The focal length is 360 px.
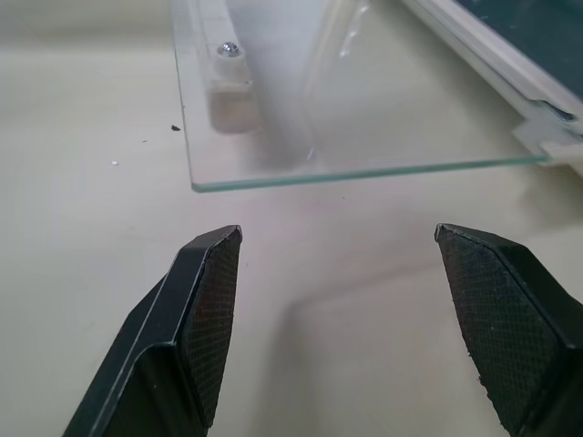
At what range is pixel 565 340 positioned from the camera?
0.184ft

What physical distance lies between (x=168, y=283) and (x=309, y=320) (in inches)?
2.78

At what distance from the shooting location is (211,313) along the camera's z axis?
0.072m

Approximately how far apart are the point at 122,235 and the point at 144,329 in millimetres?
96

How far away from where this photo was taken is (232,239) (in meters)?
0.095

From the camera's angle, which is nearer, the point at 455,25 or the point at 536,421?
the point at 536,421

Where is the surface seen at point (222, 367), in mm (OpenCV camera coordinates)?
(-14, 33, 78)

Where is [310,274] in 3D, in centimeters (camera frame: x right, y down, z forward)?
(0.9, 2.2, 13.8)

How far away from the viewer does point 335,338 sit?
4.84 inches

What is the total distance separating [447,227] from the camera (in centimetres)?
9.6

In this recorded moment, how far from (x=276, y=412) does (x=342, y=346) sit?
0.030 metres

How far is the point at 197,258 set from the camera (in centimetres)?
7.4

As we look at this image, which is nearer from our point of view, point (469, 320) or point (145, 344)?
point (145, 344)

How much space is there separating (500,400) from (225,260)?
0.064m

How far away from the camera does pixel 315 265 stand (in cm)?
14.0

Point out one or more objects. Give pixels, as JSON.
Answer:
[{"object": "clear glass door", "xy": [365, 99]}]

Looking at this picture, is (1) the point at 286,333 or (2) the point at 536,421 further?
(1) the point at 286,333

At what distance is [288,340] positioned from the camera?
0.402 feet
